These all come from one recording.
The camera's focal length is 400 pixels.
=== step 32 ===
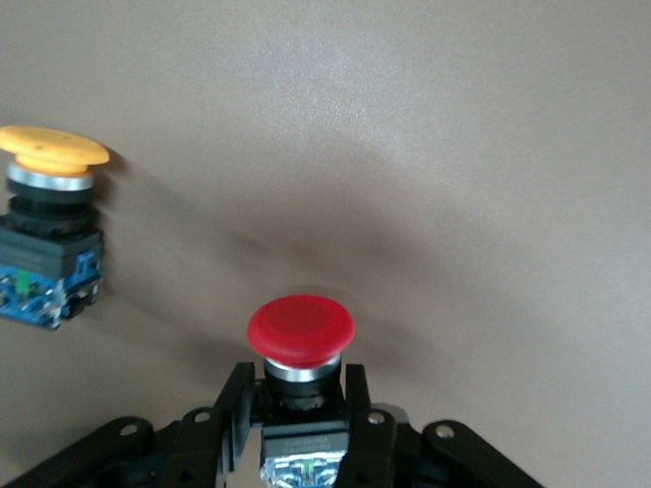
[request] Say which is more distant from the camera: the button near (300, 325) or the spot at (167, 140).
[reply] The spot at (167, 140)
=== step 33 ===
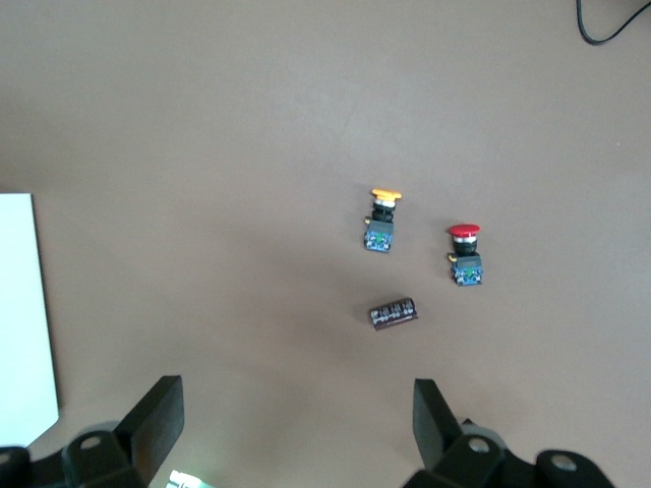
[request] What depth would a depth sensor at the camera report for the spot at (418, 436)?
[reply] 13.8 centimeters
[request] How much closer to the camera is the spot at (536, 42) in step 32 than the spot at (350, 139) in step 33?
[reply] 35.7 centimeters
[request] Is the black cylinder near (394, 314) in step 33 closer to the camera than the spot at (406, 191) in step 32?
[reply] Nope
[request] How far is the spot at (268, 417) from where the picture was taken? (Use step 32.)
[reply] 14.5 centimeters
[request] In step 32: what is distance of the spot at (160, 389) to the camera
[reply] 20.4 centimeters
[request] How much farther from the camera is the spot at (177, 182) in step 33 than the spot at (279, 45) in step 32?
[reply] 37.7 centimeters
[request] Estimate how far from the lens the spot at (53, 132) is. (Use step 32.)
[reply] 16.6 centimeters
